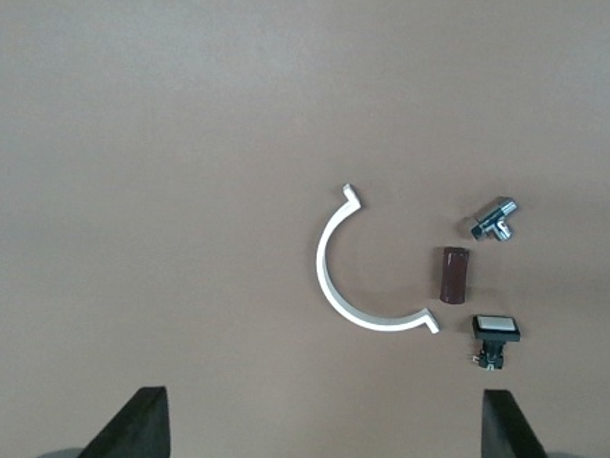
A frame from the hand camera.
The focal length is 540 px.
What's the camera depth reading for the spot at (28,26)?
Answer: 62.9 centimetres
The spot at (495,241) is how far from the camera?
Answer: 60.1 centimetres
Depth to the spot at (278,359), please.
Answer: 67.5 centimetres
